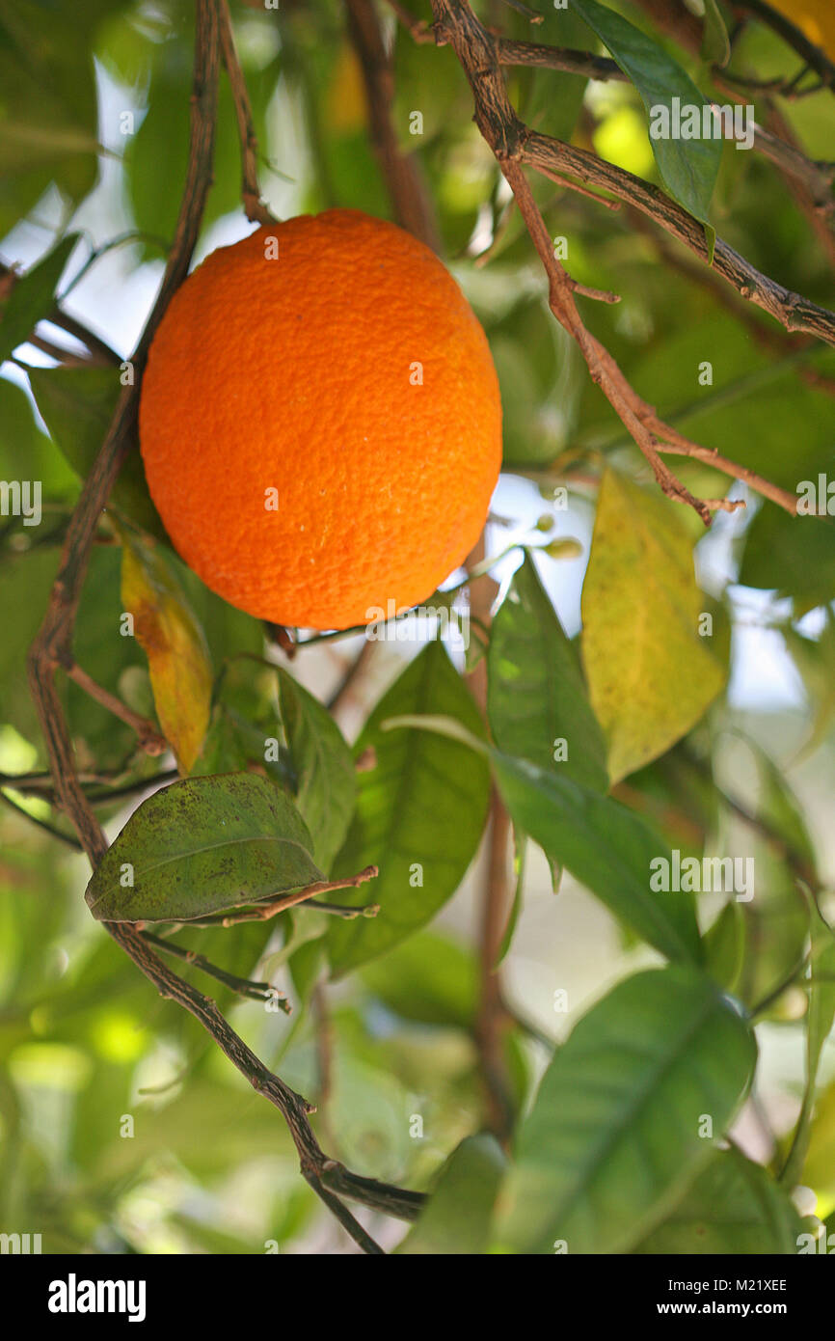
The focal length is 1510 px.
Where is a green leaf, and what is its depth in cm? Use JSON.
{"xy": [412, 811], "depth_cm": 37.4}
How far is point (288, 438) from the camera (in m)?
0.29
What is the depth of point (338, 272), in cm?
29.4
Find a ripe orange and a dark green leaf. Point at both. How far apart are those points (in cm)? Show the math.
Ripe orange: pixel (320, 423), depth ≈ 28.7 cm
Dark green leaf: pixel (628, 1113), depth ≈ 22.7 cm
Gap across the image ≈ 12.4 cm
Depth gap = 28.7 − 22.7 = 6.0 cm
Distance = √(gap across the image² + depth gap²) = √(12.4² + 6.0²) = 13.8 cm
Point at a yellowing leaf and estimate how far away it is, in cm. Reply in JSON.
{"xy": [643, 626], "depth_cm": 33.5}
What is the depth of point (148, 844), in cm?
26.9
